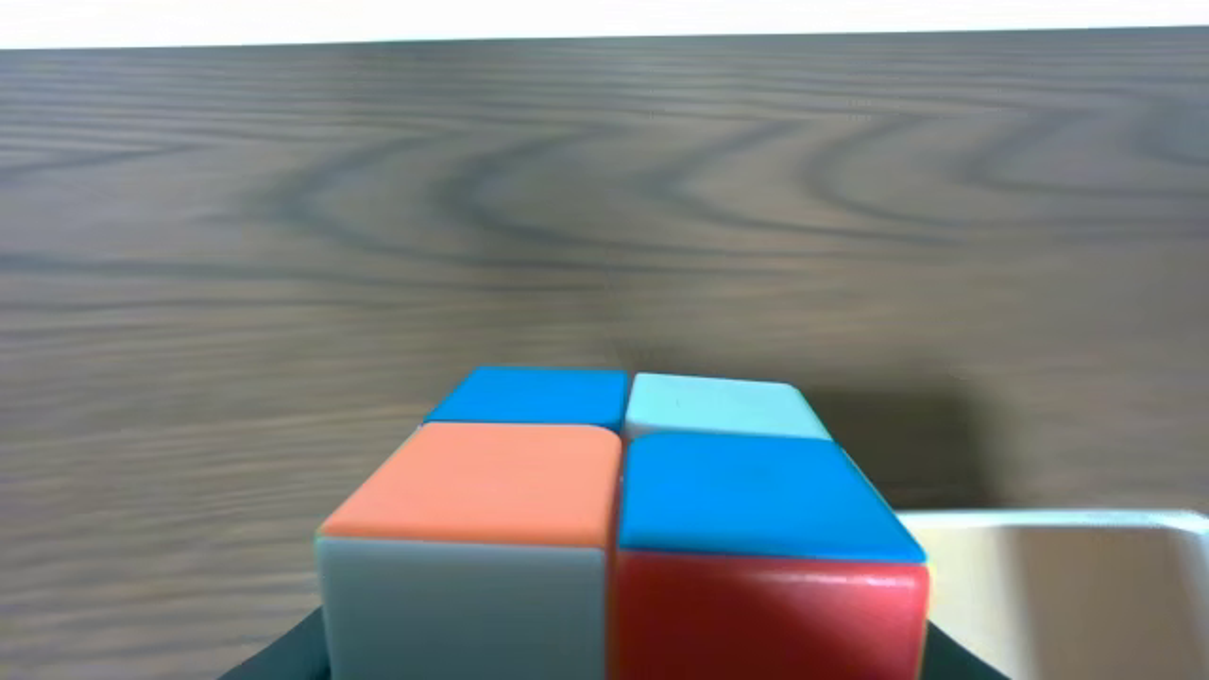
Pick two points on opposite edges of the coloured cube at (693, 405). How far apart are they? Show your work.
Actual size ≈ 2.6 cm
Opposite edges: (630, 405), (809, 407)
Apparent size = √((809 - 630)² + (407 - 405)²) = 179 px
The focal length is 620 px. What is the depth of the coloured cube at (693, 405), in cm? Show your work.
Distance = focal length × actual size / apparent size = 620 × 2.6 / 179 = 9.0 cm
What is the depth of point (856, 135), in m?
0.366
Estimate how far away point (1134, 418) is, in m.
0.335
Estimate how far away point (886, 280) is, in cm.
34.0
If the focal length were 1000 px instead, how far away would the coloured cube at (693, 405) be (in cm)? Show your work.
Distance = focal length × actual size / apparent size = 1000 × 2.6 / 179 = 14.5 cm
